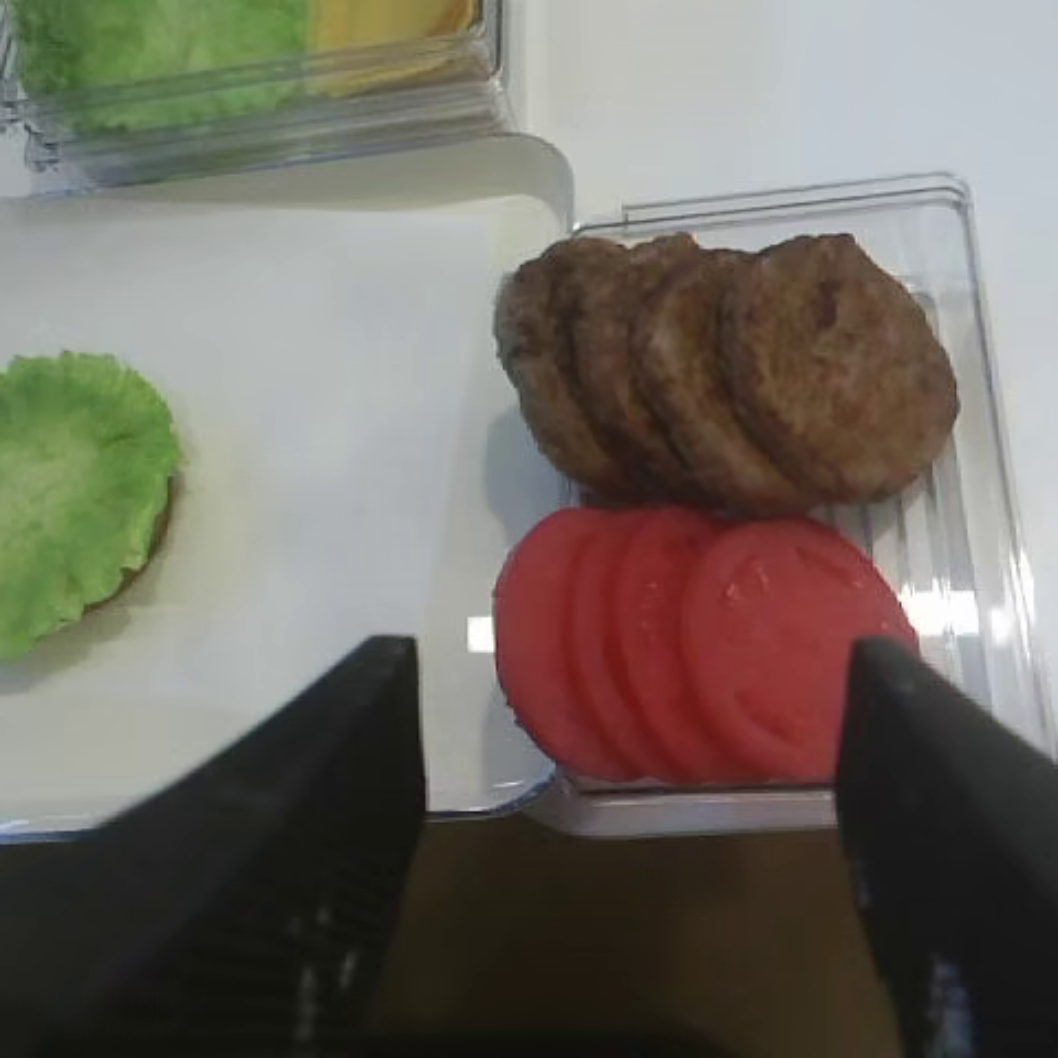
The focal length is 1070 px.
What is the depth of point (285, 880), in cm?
8.2
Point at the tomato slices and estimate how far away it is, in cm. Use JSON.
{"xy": [695, 642], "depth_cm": 30.3}
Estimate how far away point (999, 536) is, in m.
0.353
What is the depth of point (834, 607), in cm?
32.9
